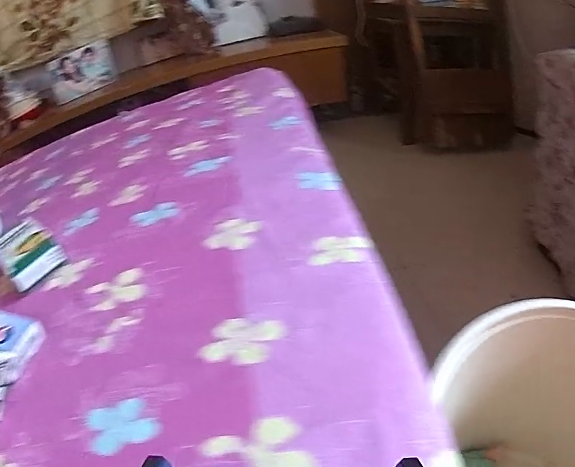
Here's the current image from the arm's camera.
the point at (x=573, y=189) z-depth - 0.69 metres
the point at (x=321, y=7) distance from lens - 1.56 metres
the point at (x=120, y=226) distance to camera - 0.36 metres
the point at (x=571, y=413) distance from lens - 0.34 metres
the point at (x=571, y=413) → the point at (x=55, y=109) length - 1.74 metres
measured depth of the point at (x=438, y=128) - 1.32 metres
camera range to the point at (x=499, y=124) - 1.32 metres
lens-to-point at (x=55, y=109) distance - 1.40 metres
